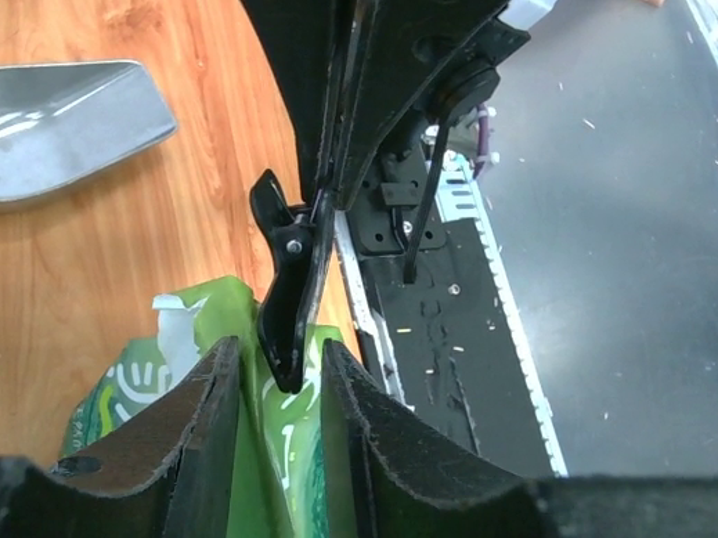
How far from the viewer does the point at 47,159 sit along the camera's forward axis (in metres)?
0.331

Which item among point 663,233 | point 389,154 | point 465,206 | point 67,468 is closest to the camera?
point 67,468

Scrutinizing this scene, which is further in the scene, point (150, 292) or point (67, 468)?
point (150, 292)

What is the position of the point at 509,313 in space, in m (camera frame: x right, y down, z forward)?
(0.106, 0.032, 0.444)

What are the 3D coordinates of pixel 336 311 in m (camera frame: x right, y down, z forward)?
(-0.015, 0.028, 0.388)

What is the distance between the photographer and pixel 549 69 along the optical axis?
570mm

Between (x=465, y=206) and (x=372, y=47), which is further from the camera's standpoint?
(x=465, y=206)

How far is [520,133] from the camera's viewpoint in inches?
20.53

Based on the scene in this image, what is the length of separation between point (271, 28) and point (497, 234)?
1.220 feet

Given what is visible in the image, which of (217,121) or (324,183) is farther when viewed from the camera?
(217,121)

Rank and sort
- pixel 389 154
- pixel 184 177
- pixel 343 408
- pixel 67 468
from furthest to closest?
pixel 389 154, pixel 184 177, pixel 343 408, pixel 67 468

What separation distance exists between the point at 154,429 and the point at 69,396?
0.820ft

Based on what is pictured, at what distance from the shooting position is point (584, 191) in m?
0.528

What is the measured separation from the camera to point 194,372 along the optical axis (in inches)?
4.54

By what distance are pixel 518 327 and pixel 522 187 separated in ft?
0.398

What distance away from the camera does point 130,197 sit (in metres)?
0.353

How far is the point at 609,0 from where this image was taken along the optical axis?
657 millimetres

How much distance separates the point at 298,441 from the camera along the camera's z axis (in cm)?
15.0

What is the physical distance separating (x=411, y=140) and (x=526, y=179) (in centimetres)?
12.9

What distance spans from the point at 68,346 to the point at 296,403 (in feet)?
0.684

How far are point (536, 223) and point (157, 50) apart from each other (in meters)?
0.312

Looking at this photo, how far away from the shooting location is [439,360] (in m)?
0.405

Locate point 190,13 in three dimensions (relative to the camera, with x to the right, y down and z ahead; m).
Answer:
(-0.122, -0.185, 0.423)
